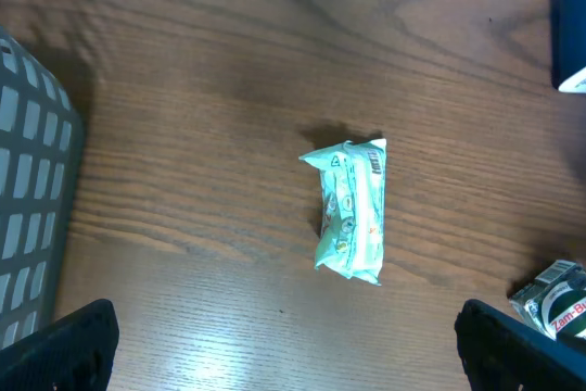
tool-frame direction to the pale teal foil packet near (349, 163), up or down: Down.
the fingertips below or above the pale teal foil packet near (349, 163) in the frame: Below.
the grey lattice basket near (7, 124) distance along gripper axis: 11 cm.
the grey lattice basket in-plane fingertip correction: 15 cm to the left, then 2 cm up.
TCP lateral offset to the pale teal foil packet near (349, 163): 5 cm to the right.
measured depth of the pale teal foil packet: 28 cm.
